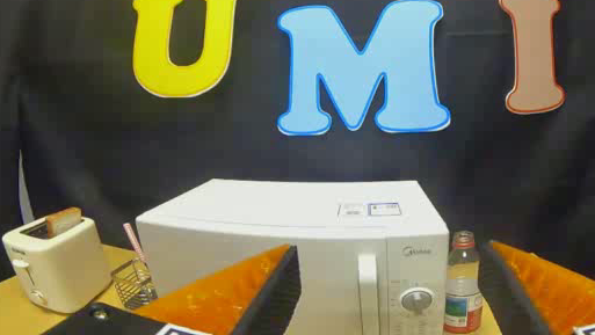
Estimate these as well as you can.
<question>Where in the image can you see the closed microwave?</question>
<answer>(311, 266)</answer>
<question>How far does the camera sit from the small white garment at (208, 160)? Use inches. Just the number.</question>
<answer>Not in frame.</answer>
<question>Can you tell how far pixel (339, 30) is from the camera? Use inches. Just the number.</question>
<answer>28.3</answer>
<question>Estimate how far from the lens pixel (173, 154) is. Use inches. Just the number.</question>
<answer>33.0</answer>
